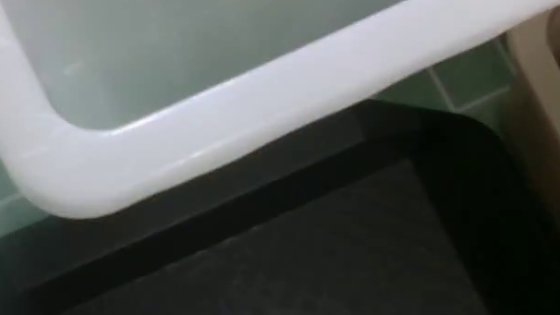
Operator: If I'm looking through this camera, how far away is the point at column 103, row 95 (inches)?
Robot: 15.6 inches
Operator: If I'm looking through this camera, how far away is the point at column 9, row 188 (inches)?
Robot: 14.8 inches
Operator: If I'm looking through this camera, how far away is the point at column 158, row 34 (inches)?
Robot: 16.2 inches
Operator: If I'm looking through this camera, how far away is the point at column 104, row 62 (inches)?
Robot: 15.8 inches
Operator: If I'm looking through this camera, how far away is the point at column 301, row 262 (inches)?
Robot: 15.3 inches
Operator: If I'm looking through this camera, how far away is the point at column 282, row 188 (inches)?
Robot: 14.8 inches
